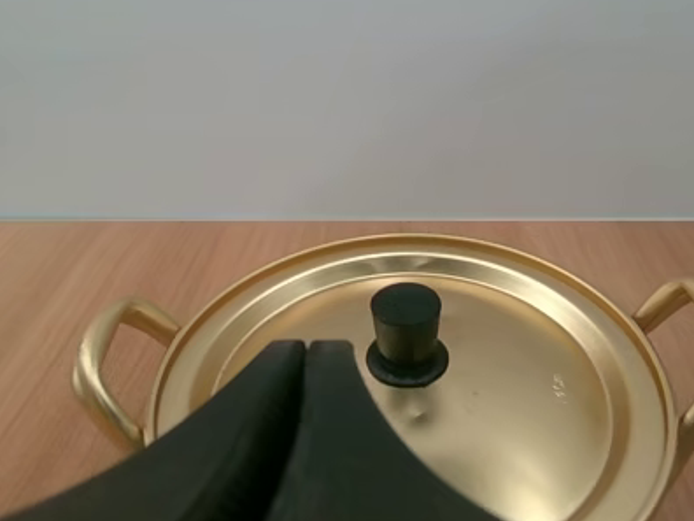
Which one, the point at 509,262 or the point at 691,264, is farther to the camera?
the point at 691,264

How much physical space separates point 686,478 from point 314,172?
0.267 metres

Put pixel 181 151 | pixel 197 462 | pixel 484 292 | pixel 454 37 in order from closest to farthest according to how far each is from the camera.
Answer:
1. pixel 197 462
2. pixel 484 292
3. pixel 454 37
4. pixel 181 151

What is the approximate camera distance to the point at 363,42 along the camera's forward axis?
0.380 metres

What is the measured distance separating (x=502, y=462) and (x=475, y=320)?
64 millimetres

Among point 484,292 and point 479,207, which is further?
point 479,207

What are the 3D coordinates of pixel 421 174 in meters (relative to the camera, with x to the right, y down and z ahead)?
(0.047, -0.055, 0.429)

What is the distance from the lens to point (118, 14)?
382mm

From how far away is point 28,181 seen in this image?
45.8 centimetres

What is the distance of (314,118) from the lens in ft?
1.351

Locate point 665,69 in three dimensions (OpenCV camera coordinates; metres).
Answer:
(0.183, -0.110, 0.373)

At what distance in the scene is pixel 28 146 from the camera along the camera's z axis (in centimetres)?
44.1

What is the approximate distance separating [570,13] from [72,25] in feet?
0.927

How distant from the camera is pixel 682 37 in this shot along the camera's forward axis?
36.1 centimetres

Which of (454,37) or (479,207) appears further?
(479,207)

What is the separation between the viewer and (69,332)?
1.221 ft

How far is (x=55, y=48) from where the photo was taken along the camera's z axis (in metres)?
0.398

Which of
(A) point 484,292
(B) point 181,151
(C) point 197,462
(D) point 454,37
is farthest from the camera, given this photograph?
(B) point 181,151

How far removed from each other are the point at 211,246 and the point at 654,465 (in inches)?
11.91

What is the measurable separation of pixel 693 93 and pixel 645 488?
0.277 metres

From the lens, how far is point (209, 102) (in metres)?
0.411

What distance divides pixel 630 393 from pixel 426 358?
6.6 centimetres

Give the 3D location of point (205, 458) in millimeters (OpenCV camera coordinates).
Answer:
(-16, 22, 79)
